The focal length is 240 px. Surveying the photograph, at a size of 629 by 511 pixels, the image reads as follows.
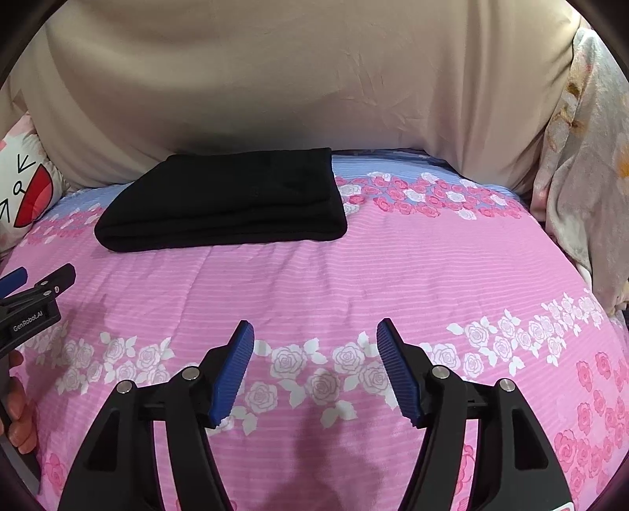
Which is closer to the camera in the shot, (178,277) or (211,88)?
(178,277)

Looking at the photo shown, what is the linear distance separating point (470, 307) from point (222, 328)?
0.678ft

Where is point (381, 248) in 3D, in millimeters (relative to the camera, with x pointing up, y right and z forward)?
(15, 68, 245)

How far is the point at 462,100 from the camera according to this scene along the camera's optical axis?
29.5cm

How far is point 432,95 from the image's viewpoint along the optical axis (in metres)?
0.302

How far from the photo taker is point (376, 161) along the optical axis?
1.391 ft

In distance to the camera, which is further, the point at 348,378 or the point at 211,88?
the point at 211,88

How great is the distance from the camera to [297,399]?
0.129m

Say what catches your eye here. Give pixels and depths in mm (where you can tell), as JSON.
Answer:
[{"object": "pale flowered blanket", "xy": [590, 177]}, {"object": "pants", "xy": [223, 204], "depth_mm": 220}]

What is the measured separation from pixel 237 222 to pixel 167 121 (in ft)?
0.901

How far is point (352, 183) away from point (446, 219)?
0.153 metres

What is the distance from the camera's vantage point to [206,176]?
27.3cm

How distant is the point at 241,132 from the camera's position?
34.2 cm

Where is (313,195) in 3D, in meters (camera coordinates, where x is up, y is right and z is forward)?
(0.066, -0.002, 0.231)

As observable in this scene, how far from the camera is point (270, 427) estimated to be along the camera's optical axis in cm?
11.4

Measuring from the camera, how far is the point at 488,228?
0.289 m

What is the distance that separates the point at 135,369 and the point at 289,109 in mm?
376

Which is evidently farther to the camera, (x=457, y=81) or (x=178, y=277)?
(x=457, y=81)
